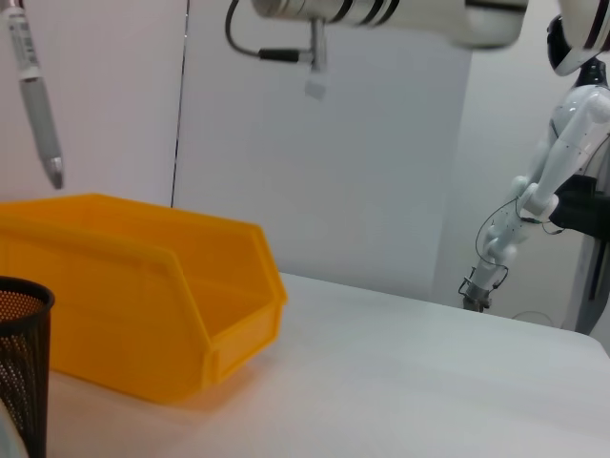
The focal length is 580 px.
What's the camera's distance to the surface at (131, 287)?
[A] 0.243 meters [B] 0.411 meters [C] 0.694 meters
[B]
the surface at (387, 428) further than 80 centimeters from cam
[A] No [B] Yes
[A]
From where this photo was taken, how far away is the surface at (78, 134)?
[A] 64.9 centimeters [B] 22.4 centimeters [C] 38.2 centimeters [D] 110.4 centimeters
[A]
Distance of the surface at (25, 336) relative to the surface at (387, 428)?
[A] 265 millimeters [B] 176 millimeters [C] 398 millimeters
[A]
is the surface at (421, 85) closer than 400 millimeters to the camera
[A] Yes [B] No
[B]
